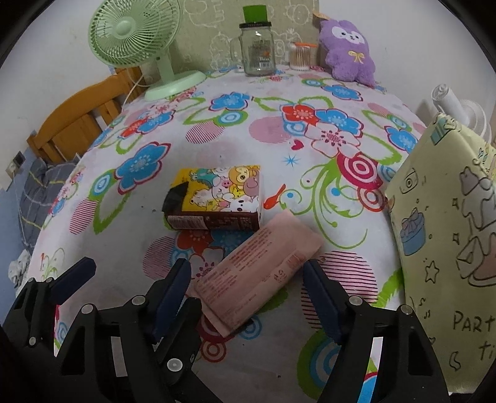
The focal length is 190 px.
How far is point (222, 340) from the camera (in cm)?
10.1
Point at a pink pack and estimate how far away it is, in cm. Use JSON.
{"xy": [259, 267], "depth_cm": 11.7}
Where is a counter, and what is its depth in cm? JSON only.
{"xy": [217, 149], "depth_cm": 20.6}
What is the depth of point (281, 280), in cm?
11.2
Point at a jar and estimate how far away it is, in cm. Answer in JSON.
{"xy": [259, 50], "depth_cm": 30.4}
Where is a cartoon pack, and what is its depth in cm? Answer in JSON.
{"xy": [217, 194], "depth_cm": 13.5}
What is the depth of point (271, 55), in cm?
31.8
